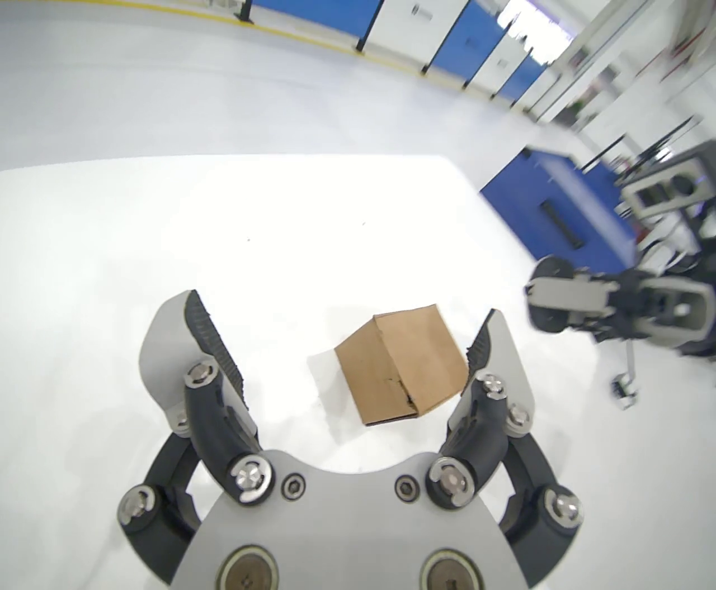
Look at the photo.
straight-line distance the white tabletop at (168,223) to the point at (594,38): 7076mm.
farther target (the point at (594,38), the white tabletop at (168,223)): The point at (594,38).
depth to the point at (611,303): 176mm.
depth offset the point at (94,98) relative to the point at (362,405): 805mm.
the point at (611,303) distance from the point at (362,405): 209mm.
the point at (427,181) depth: 565mm.
the point at (360,143) depth estimate: 1874mm.
